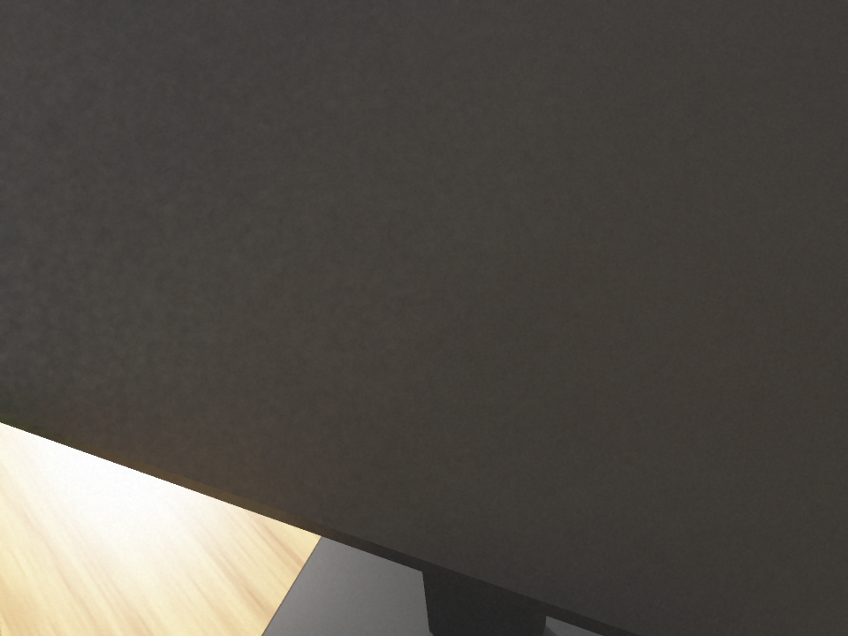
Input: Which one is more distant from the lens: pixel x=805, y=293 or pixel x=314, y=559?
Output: Pixel x=314, y=559, I'd say.
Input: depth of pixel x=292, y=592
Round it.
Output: Estimated at 40 cm.
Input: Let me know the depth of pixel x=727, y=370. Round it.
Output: Around 19 cm.
